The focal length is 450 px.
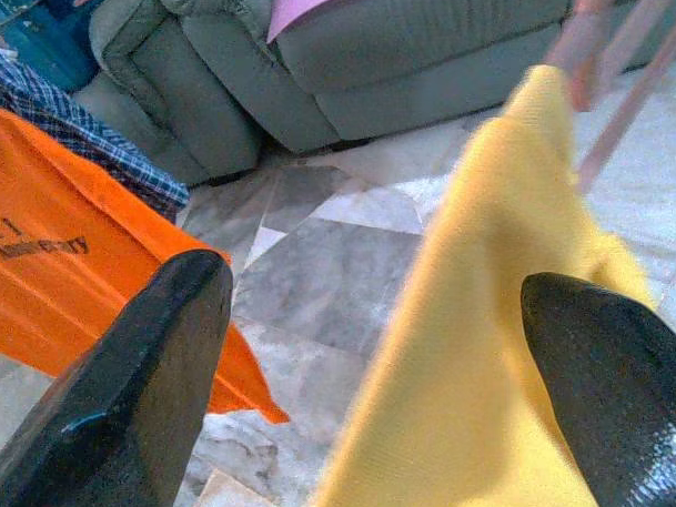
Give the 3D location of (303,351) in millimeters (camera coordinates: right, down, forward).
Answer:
(-75, 212, 975)

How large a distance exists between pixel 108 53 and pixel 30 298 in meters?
0.703

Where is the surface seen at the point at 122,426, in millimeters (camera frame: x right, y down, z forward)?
(-27, 22, 57)

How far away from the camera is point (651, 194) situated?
874 millimetres

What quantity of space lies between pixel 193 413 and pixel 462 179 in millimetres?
78

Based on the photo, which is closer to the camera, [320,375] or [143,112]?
[320,375]

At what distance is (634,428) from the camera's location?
6.4cm

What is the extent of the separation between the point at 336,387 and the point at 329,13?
2.438 ft

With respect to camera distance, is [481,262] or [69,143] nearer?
[481,262]

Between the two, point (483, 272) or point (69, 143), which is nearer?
point (483, 272)

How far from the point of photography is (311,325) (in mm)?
1001

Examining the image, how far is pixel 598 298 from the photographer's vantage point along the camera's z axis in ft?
0.254

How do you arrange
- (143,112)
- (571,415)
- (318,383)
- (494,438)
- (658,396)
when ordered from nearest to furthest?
(658,396), (571,415), (494,438), (318,383), (143,112)

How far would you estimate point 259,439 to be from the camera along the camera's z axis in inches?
35.64

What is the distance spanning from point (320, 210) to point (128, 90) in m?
0.560

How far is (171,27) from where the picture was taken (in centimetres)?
101.7

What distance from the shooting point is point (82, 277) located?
560mm

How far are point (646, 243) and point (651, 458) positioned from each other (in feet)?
3.068

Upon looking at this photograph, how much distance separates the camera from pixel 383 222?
107.9 centimetres

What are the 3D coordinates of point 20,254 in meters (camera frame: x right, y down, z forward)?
(-0.381, 0.001, 0.540)

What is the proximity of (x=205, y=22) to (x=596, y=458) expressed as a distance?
1106 millimetres

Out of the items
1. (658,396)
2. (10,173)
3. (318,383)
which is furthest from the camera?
(318,383)

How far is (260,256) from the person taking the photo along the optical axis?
1179 mm
